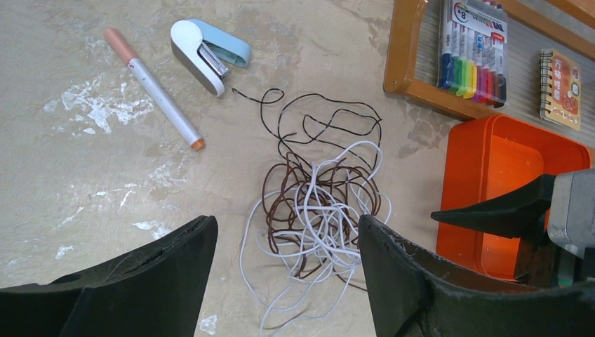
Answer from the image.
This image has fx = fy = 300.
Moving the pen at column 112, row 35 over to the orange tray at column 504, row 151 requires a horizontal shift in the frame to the right.
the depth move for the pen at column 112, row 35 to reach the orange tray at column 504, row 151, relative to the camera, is farther
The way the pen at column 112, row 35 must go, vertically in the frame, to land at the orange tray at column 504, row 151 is down.
